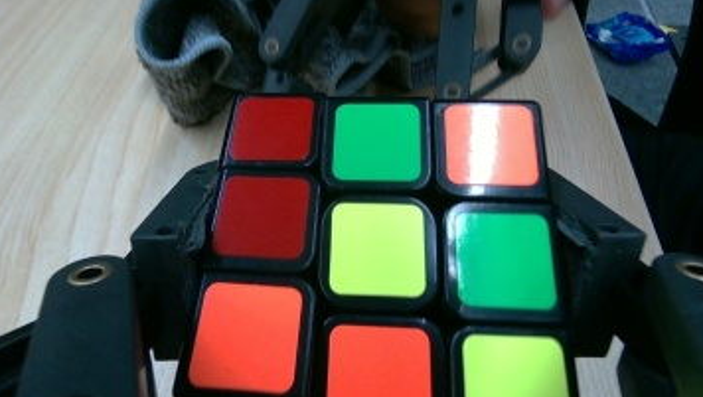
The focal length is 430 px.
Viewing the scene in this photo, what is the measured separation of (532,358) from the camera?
0.062 meters

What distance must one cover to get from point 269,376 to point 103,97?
234 millimetres

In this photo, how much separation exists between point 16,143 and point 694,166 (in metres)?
0.415

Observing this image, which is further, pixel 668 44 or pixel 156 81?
pixel 668 44

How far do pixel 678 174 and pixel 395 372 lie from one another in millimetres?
318

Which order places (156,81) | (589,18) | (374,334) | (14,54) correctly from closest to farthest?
(374,334) → (156,81) → (14,54) → (589,18)

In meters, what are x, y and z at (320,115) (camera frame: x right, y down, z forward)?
(-0.006, -0.017, 0.086)

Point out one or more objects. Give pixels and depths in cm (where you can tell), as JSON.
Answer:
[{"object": "cloth", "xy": [194, 52], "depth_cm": 17.1}, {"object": "cube", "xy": [382, 259]}, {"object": "blue packet", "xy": [630, 38], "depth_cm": 117.6}]

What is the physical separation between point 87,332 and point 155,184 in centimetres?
15.8

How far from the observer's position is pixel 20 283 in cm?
17.1

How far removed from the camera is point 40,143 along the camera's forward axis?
218 millimetres

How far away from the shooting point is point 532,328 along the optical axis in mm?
64

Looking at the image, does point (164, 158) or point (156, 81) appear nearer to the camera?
point (156, 81)

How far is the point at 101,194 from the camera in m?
0.196

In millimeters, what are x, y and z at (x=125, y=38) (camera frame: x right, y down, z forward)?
(-147, -104, 271)

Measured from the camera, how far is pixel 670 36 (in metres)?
1.225

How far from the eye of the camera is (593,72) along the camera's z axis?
230 mm

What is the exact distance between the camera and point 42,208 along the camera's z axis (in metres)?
0.194
